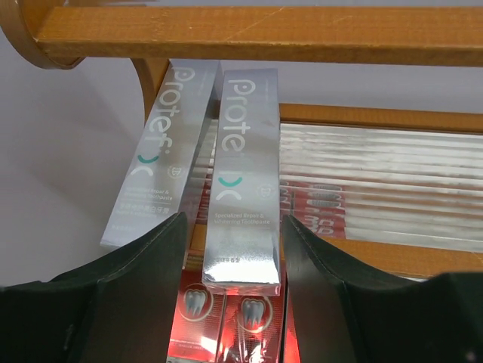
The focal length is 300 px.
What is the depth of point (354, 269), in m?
0.079
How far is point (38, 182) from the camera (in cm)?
25.7
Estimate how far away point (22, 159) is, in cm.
23.9
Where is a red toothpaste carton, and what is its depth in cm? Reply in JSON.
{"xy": [252, 328], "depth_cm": 26.5}
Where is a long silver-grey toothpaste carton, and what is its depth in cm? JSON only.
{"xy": [242, 252], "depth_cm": 16.6}
